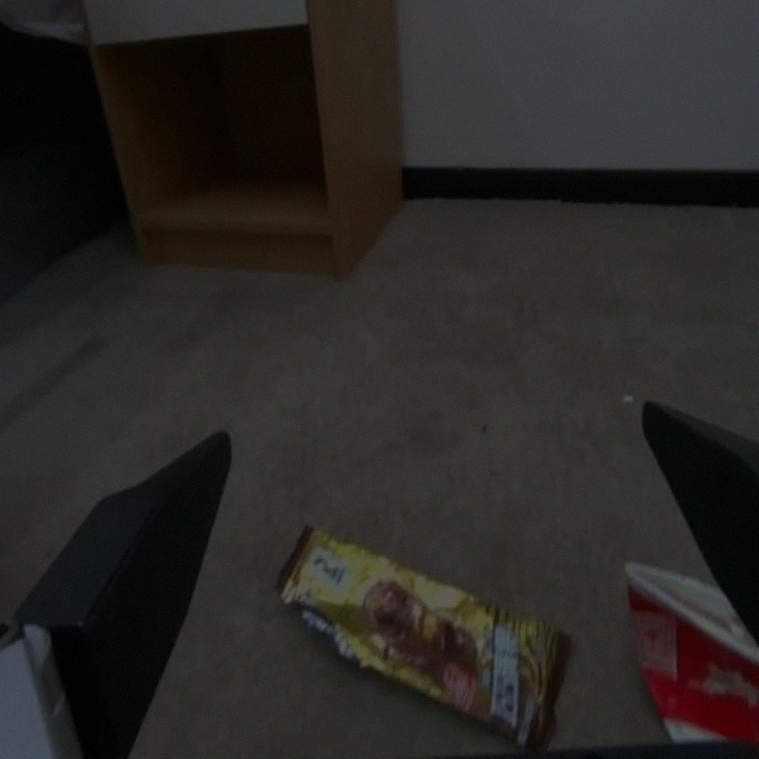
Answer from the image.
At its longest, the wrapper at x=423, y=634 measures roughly twenty centimetres.
